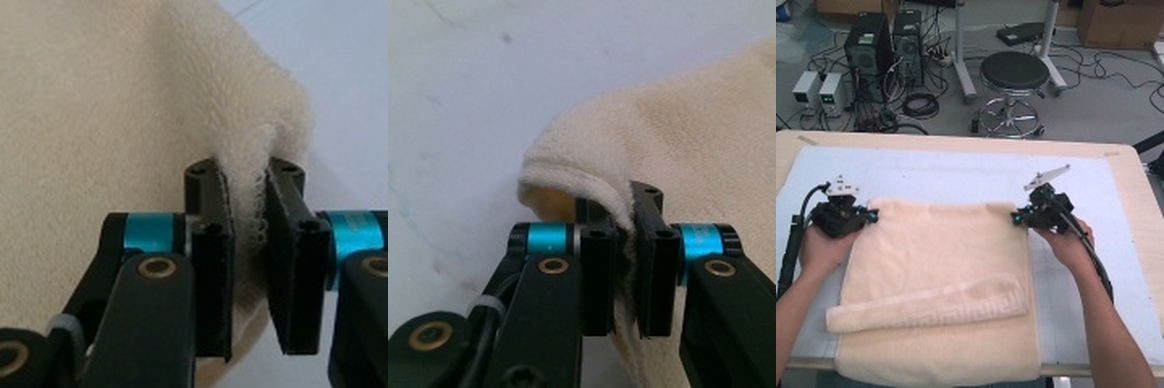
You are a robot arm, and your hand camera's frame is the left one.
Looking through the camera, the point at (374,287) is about 6.6 centimeters away.
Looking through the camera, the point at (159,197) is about 15.0 centimeters away.
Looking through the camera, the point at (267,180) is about 11.0 centimeters away.
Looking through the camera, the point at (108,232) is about 8.8 centimeters away.
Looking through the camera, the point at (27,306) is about 12.0 centimeters away.
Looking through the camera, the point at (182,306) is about 6.3 centimeters away.
